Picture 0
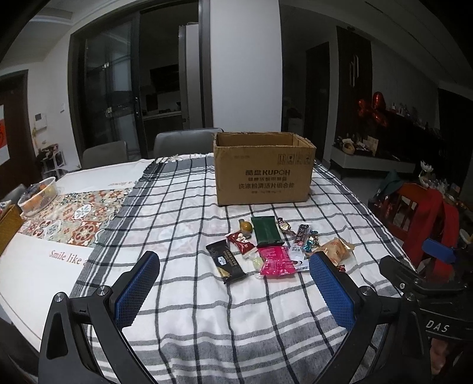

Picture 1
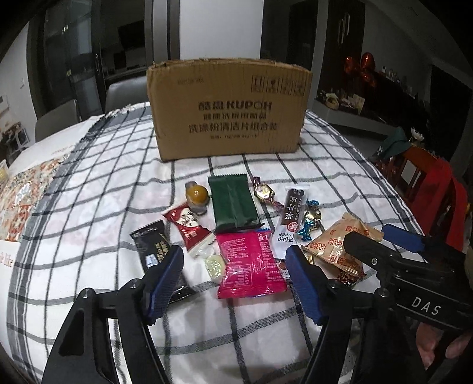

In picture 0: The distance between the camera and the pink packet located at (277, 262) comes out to 271 mm.
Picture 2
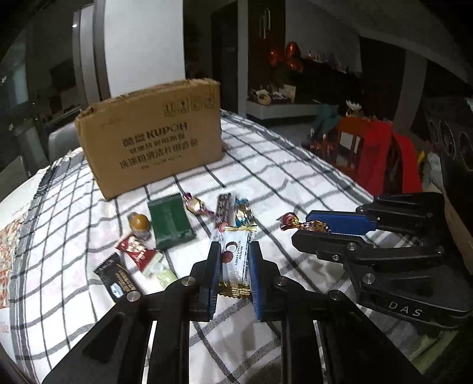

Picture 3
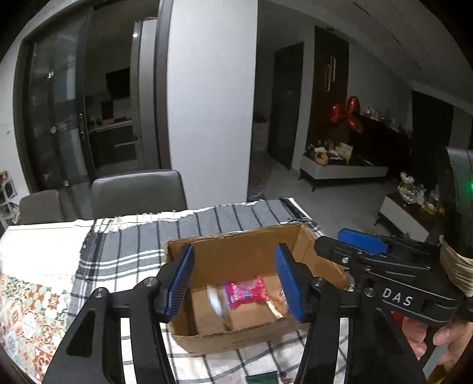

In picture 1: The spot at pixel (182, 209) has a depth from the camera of 188 mm.
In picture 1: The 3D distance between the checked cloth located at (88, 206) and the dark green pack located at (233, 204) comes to 214 mm.
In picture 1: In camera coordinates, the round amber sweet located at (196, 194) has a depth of 205 mm.
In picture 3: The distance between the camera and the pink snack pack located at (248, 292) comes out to 311 mm.
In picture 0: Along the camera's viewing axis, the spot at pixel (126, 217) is 413 mm out.
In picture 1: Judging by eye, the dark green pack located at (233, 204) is 205 mm from the camera.
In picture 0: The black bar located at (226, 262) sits 294 mm from the camera.
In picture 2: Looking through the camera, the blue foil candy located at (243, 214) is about 226 mm away.
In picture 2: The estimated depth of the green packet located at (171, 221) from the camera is 220 mm.
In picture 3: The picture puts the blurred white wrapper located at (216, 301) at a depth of 308 mm.
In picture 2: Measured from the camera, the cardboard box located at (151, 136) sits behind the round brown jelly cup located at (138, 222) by 33 mm.
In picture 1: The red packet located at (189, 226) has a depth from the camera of 174 mm.
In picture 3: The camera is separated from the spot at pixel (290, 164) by 2770 mm.
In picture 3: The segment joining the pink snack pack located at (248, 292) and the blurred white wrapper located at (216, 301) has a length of 65 mm.
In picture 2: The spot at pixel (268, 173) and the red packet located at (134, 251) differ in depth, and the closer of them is the red packet located at (134, 251).
